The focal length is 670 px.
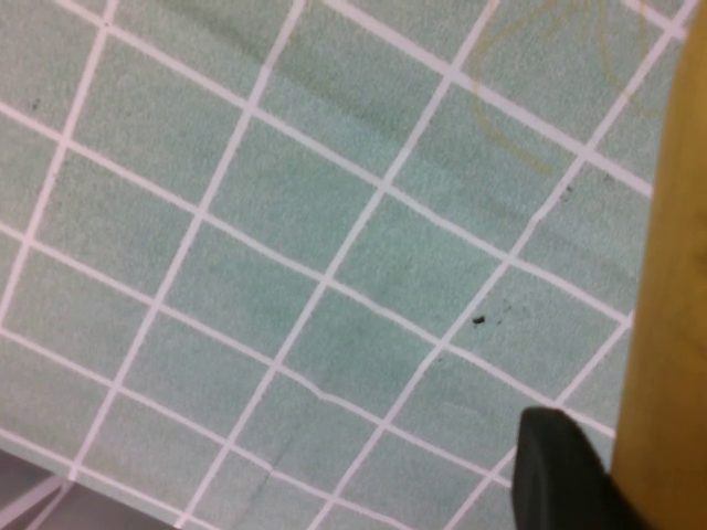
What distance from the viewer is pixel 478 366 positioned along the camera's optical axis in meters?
0.239

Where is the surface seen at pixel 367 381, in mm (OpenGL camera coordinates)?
(6, -37, -246)

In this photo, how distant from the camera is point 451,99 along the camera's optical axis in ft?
0.657

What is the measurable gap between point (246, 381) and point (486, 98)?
0.131 meters

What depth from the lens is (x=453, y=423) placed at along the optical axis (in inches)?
9.86

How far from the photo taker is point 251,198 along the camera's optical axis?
21.9 centimetres

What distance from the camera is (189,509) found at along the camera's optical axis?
279 mm

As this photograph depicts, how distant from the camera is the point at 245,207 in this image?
8.67 inches

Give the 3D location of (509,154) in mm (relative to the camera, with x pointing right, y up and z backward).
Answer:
(48, 39, -205)

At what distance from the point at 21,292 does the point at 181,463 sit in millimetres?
89

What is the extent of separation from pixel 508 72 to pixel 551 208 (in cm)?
4.4

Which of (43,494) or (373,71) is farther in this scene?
(43,494)

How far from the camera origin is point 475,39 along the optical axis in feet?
0.634

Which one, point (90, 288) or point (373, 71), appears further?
point (90, 288)

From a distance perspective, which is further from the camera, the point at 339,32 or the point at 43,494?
the point at 43,494

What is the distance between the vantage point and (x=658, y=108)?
7.77 inches

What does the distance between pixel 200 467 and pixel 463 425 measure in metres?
0.106

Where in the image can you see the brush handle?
(663,276)
